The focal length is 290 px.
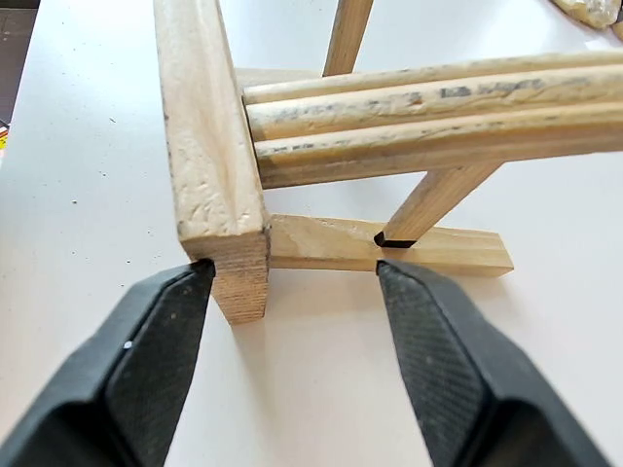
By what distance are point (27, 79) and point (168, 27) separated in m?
0.248

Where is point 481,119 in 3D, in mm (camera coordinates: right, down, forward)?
(52, -39, 88)

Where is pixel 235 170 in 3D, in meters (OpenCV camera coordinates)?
(-0.020, -0.022, 0.082)

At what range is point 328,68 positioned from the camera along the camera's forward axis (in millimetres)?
190

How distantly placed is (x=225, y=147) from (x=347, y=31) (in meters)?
0.141

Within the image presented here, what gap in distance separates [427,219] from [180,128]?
0.393 ft

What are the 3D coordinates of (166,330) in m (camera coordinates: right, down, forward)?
(-0.032, 0.019, 0.069)

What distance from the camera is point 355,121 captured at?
0.087 metres

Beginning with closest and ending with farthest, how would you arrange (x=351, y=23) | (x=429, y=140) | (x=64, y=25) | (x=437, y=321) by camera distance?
(x=437, y=321)
(x=429, y=140)
(x=351, y=23)
(x=64, y=25)

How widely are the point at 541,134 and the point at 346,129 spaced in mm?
64

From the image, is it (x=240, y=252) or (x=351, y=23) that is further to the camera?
(x=351, y=23)

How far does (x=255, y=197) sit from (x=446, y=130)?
59 millimetres

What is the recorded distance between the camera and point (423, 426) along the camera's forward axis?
0.235ft

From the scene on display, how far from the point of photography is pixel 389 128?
0.086 meters

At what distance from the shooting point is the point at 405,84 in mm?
91

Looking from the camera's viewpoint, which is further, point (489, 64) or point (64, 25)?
point (64, 25)

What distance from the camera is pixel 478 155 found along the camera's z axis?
9.2 cm

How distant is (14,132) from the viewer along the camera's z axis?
0.222 metres

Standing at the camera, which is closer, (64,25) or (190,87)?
(190,87)

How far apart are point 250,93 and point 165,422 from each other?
0.319 feet

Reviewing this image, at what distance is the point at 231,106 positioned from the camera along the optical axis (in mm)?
89

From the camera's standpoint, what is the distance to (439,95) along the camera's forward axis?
87 millimetres

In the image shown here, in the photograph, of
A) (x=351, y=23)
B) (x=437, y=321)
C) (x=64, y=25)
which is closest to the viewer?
(x=437, y=321)
